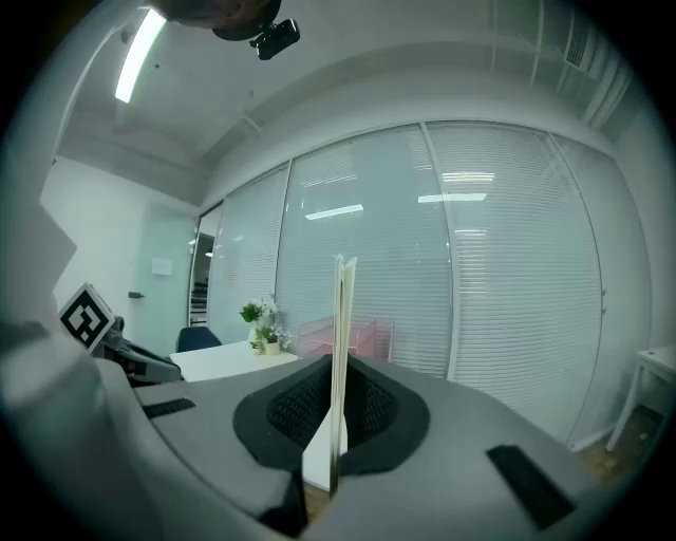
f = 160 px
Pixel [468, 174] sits 27.6 inches from the camera.
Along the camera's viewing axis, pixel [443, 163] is 30.4 inches out.
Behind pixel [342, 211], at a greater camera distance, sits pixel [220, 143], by 41.1 inches.
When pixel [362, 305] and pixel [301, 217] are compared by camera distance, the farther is pixel [301, 217].
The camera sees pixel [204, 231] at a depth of 94.2 inches.
